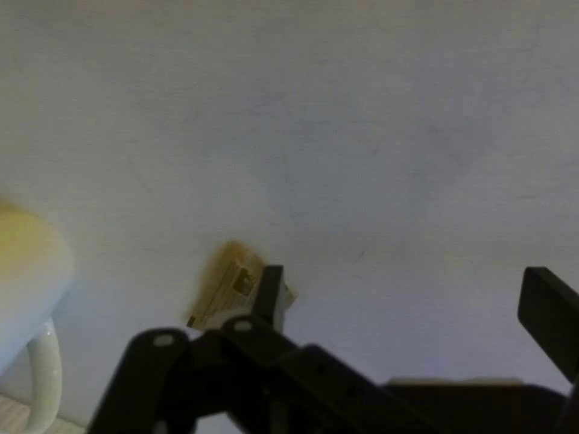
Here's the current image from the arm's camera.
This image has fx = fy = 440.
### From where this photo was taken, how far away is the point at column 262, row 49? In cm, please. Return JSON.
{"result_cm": 23.1}

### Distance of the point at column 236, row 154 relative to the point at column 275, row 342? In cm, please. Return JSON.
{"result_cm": 15.5}

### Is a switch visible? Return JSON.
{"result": false}

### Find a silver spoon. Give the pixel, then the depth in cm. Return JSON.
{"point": null, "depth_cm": null}

